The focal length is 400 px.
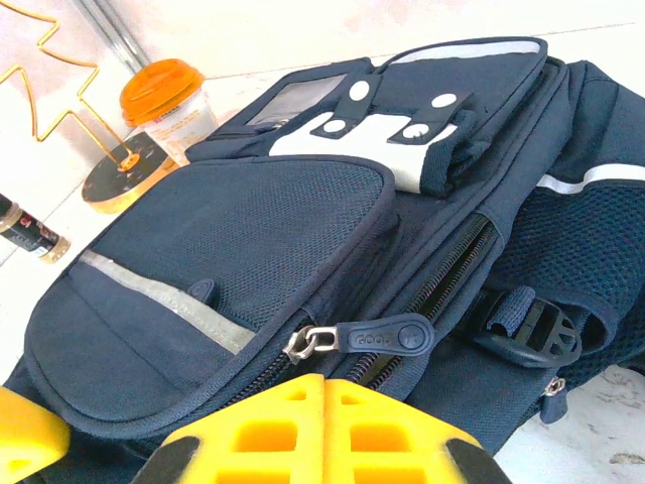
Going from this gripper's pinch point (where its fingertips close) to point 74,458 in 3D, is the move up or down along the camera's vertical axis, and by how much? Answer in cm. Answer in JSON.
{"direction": "down", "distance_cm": 4.4}

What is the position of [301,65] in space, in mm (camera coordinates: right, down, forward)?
(-30, -264, 578)

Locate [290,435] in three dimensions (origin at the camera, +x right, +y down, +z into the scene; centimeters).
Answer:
(-0.6, 3.4, 7.0)

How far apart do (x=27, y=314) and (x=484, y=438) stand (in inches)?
19.15

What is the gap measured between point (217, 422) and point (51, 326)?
0.17 meters

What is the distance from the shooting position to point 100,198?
1.659 ft

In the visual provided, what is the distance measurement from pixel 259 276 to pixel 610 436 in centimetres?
18.6

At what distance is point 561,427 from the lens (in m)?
0.20

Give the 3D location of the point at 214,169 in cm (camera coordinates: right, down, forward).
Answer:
(-6.8, -4.8, 25.1)

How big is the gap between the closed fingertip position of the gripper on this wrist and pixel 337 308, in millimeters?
47

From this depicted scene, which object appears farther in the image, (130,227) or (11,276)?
(11,276)

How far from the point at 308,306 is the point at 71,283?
16.9 centimetres

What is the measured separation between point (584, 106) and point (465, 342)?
170 millimetres

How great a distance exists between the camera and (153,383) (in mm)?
135

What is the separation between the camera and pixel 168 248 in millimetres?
201

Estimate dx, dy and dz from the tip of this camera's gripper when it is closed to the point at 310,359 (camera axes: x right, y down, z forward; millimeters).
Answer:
(-4, 1, 34)

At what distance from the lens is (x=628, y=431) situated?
0.19 meters

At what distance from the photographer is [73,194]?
59.6 centimetres

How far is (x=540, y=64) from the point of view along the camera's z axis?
24.0 cm

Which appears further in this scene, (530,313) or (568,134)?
(568,134)

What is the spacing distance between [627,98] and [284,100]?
9.99 inches

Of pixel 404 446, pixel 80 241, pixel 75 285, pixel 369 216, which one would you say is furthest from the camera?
pixel 80 241

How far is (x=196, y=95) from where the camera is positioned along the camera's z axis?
429 mm

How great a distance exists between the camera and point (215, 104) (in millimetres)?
607

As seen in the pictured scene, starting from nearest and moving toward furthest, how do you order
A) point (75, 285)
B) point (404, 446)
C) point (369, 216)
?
point (404, 446) < point (369, 216) < point (75, 285)

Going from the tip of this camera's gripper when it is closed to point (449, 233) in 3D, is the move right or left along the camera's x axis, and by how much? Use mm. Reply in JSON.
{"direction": "right", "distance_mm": 51}
